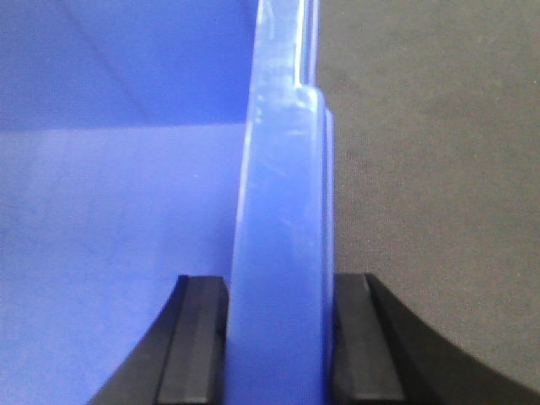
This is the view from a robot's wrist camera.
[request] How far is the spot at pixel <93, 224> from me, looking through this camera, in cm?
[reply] 31.1 centimetres
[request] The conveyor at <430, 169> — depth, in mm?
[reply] 483 millimetres
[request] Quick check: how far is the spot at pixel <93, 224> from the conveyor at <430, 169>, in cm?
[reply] 36.6 centimetres
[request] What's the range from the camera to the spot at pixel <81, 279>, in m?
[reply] 0.294 metres
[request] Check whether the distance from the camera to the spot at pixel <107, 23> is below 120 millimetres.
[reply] no
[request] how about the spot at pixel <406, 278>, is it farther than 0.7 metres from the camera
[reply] no
